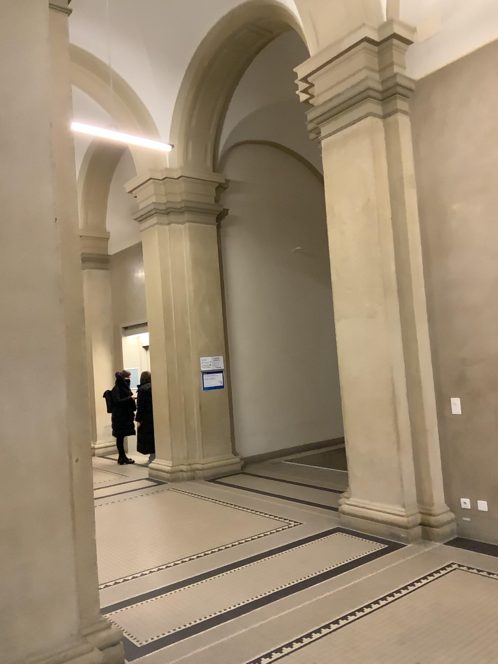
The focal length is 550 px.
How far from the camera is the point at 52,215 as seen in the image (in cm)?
314

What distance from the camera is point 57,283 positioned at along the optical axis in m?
3.05

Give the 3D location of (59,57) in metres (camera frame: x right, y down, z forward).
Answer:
(-1.10, -1.56, 3.21)

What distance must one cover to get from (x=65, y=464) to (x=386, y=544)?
9.69ft

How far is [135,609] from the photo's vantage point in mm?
3758

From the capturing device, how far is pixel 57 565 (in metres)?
2.92

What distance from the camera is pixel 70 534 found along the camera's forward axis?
3.00 meters

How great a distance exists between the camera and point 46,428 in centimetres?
293

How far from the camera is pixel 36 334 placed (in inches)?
116

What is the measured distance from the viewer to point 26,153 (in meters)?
3.02

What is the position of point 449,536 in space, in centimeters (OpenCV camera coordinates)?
(171, 181, 470)

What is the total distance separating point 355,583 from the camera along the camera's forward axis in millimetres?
3963

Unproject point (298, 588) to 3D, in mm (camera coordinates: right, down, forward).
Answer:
(360, 1887, 3939)

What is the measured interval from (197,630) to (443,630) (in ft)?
4.87
